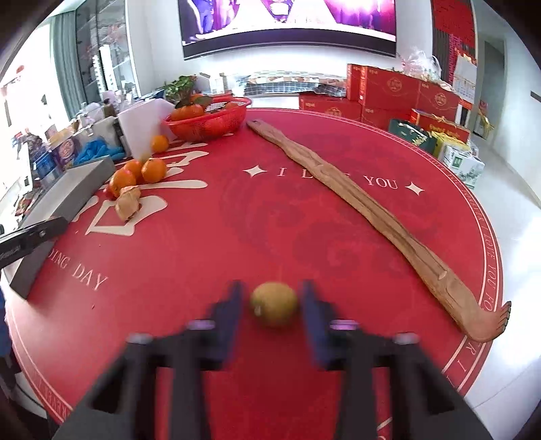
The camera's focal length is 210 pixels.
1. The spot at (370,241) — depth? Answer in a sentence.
The depth is 0.155 meters.
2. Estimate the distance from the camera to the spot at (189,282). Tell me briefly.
About 0.140 meters.
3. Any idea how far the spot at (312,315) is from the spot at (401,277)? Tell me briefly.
Close to 0.088 meters.
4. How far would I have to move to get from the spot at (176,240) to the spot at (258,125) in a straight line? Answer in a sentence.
They're about 0.262 meters apart.
